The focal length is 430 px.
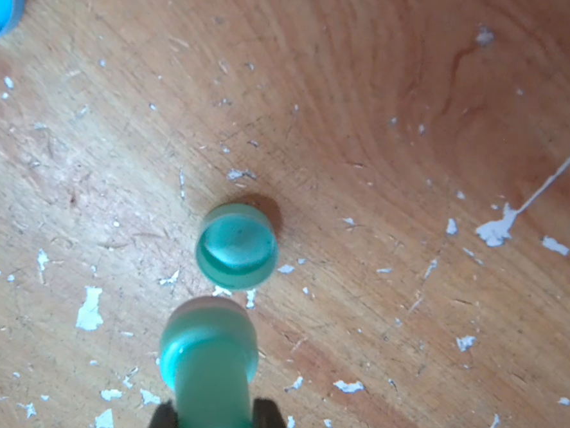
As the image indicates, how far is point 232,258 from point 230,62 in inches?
2.17

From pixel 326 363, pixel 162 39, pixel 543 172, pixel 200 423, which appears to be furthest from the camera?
pixel 326 363

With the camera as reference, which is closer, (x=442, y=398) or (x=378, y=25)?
(x=378, y=25)

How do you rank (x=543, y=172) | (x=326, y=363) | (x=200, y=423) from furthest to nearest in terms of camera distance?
(x=326, y=363) > (x=543, y=172) > (x=200, y=423)

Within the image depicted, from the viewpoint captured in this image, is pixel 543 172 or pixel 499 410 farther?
pixel 499 410

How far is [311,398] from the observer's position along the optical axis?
179 millimetres

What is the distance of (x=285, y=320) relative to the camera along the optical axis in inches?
6.31

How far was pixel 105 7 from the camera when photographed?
0.107 meters

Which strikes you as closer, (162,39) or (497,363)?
(162,39)

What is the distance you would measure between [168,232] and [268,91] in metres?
0.054

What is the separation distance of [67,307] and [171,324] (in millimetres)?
66

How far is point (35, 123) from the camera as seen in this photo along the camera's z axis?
11.9 centimetres

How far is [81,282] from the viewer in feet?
0.476

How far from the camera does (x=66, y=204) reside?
132 mm

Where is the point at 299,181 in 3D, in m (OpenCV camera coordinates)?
(0.003, -0.010, 0.136)

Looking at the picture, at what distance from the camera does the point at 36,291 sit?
0.145 metres

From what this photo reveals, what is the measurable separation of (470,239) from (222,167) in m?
0.083

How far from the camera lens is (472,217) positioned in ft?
0.486

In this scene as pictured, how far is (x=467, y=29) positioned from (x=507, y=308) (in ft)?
0.301

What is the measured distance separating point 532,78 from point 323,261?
77 mm

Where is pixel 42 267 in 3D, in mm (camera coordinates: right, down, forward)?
(-85, 17, 141)

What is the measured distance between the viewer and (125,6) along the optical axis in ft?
0.354

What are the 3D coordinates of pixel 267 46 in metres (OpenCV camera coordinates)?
(-0.006, -0.043, 0.117)
